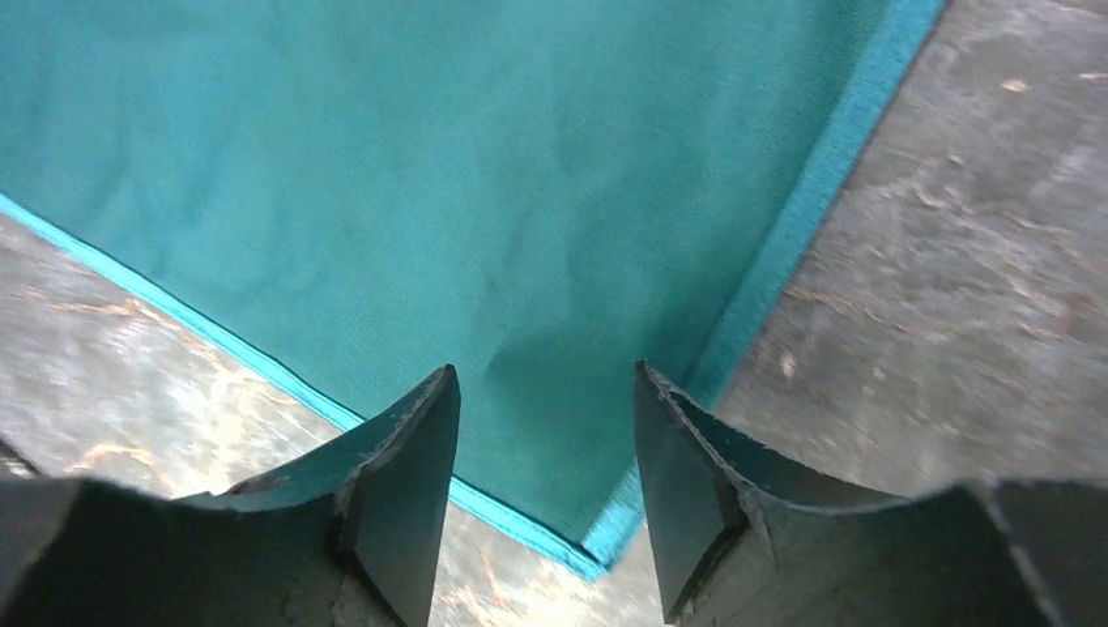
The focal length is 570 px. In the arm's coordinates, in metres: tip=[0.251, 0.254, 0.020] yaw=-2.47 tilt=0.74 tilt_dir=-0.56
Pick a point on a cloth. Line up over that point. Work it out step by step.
Cloth: pixel (502, 188)
Spot straight below the gripper: (557, 366)
Error right in the image ~ -0.016 m
Error up in the image ~ 0.049 m
Image right, in the arm's axes = (cos(yaw), sin(yaw)) = (cos(-2.47), sin(-2.47)) = (-0.783, -0.622)
Image up, in the arm's axes = (-sin(yaw), cos(yaw)) = (0.622, -0.783)
Move = error right * image right + error up * image up = -0.016 * (-0.783, -0.622) + 0.049 * (0.622, -0.783) = (0.043, -0.028) m
New position = tip + move = (0.251, 0.254) + (0.043, -0.028) = (0.294, 0.226) m
Length of the move = sqrt(0.043**2 + (-0.028)**2) = 0.051 m
Lined up before moving (within 0.02 m)? 0.051 >= 0.02, so no
